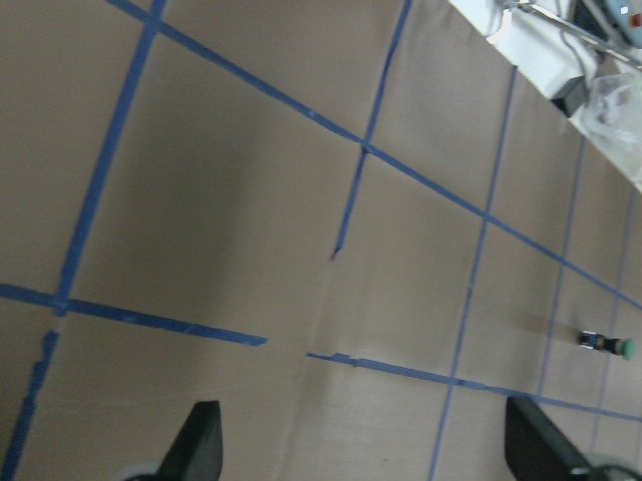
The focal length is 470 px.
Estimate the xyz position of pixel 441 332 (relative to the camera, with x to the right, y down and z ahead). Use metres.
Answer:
(0.158, 0.120, 0.623)

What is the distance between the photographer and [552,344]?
0.80 meters

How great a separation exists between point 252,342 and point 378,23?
37.5 cm

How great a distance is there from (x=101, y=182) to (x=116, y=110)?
5.9 cm

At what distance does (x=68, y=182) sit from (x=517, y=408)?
34.3 cm

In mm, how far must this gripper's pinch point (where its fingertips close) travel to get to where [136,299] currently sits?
282

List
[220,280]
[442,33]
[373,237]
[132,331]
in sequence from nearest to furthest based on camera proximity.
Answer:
1. [132,331]
2. [220,280]
3. [373,237]
4. [442,33]

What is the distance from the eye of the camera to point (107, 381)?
1.238ft

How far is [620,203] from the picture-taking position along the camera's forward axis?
3.048 ft

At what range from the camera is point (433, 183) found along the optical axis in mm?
597

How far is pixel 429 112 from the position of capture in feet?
1.91

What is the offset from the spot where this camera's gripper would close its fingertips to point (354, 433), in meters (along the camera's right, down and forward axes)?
(0.023, 0.165, 0.380)

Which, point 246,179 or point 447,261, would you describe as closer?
point 246,179

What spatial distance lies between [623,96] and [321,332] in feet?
3.34

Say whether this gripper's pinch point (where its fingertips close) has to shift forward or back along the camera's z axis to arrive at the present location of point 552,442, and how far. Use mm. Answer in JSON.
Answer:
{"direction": "back", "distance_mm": 44}

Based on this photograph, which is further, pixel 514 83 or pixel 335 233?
pixel 514 83

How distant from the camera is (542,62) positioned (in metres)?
0.99

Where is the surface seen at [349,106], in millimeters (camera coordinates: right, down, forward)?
(28, -148, 508)

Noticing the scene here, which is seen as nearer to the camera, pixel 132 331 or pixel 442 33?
pixel 132 331

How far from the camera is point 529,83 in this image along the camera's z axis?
0.71 m

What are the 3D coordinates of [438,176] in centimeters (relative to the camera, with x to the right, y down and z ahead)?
(14.9, -8.5, 60.1)

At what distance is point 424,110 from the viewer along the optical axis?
57.8 cm

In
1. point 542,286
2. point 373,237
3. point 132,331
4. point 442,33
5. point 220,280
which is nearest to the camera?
point 132,331

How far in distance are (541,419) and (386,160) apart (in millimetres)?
443

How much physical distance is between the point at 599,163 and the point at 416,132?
1.632ft

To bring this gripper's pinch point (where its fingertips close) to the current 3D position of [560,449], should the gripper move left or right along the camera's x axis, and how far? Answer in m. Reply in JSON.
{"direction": "right", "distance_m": 0.045}

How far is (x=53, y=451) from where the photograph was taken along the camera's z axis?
0.36 metres
